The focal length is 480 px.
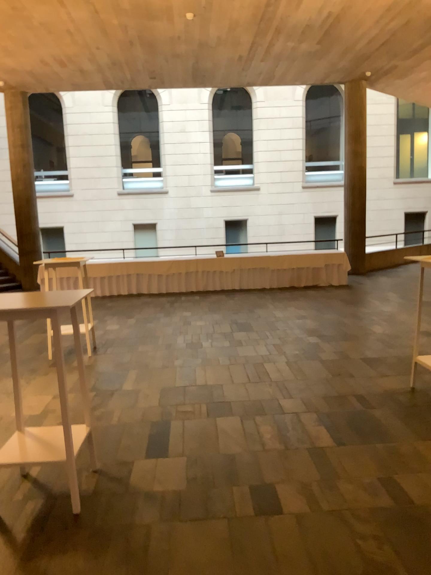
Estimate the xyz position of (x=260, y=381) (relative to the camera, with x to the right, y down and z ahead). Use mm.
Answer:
(434, 952, 4551)

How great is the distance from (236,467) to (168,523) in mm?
661

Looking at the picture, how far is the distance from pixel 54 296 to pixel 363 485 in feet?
6.83

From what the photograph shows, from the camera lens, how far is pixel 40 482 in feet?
9.57

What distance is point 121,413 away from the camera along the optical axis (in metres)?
4.00

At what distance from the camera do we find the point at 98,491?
2842 millimetres

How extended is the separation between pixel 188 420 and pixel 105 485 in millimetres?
1014

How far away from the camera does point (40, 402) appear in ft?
13.9

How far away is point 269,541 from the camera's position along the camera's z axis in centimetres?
235

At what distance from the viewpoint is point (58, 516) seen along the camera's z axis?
2633mm

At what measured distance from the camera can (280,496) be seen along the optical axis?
271cm

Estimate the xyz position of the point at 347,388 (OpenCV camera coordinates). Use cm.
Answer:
(118, 95, 425)

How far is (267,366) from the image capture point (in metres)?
4.95

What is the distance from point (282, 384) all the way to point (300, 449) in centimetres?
123

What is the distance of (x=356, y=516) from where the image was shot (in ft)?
8.19

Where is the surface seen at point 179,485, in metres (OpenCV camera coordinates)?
(-0.21, 1.22, 2.88)
